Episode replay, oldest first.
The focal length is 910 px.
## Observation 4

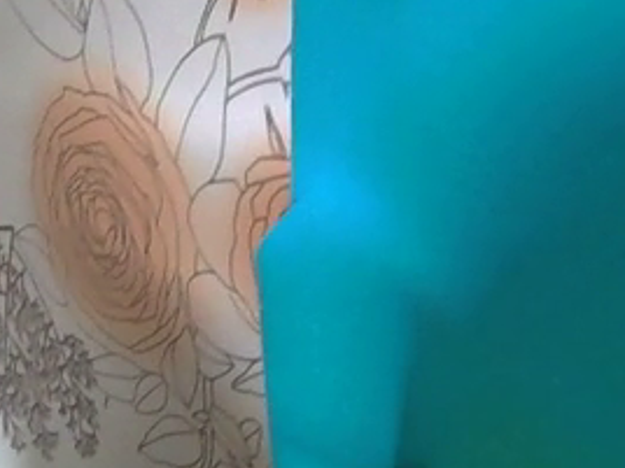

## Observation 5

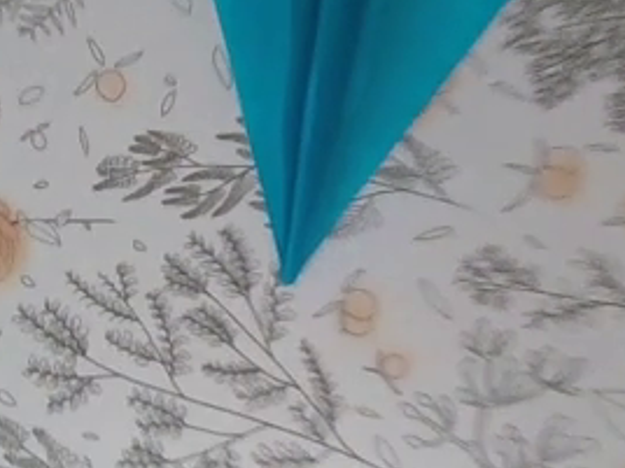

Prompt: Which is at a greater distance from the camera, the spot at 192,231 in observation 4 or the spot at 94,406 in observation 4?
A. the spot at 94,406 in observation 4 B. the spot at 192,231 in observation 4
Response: A. the spot at 94,406 in observation 4

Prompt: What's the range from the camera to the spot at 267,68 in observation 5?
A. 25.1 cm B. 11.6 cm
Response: A. 25.1 cm

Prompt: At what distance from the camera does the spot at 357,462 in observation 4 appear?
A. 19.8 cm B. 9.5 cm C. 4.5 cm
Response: B. 9.5 cm

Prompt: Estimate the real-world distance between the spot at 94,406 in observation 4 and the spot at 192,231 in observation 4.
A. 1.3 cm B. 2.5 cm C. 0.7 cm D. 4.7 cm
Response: D. 4.7 cm

